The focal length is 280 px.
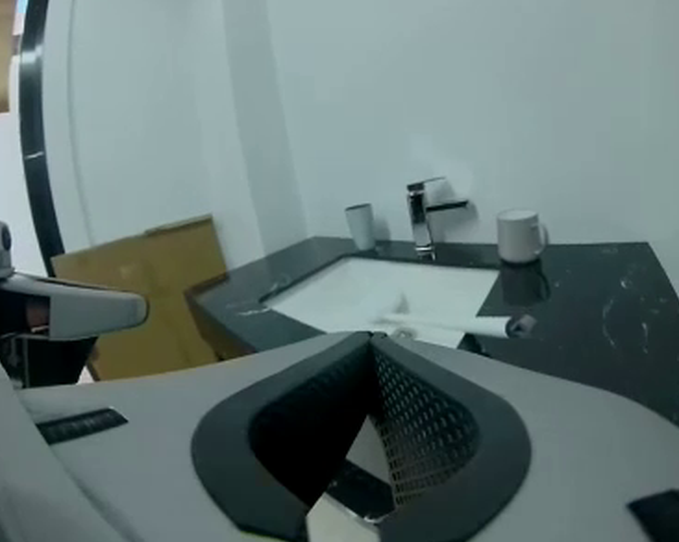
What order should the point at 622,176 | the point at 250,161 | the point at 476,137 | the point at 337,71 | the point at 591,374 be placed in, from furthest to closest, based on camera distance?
1. the point at 250,161
2. the point at 337,71
3. the point at 476,137
4. the point at 622,176
5. the point at 591,374

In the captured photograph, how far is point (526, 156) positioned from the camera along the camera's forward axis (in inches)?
19.92

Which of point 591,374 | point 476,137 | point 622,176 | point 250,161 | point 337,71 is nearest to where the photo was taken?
point 591,374

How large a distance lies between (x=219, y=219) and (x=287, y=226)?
1.210 feet

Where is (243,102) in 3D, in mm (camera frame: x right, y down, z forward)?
(-369, -588, 874)

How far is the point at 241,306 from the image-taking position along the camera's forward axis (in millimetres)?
659

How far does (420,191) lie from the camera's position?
0.663 m

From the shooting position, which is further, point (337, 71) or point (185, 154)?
point (185, 154)

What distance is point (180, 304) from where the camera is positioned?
120.4cm

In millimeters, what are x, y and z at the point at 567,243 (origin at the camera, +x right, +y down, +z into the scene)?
(518, -35, 525)

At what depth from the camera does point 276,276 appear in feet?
2.654

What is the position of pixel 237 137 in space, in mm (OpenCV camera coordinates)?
(-378, -457, 903)

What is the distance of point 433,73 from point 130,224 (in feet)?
4.063

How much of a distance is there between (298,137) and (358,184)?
0.328 metres

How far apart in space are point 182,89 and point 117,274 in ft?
2.745

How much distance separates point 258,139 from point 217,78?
0.992ft

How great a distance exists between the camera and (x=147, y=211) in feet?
3.469

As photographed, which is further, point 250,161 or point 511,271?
point 250,161

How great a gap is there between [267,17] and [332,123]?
0.588 metres

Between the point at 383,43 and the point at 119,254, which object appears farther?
the point at 119,254

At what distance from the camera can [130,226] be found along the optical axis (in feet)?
3.364

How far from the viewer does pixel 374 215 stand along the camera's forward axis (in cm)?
89.0

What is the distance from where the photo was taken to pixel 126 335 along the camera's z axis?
3.494 feet
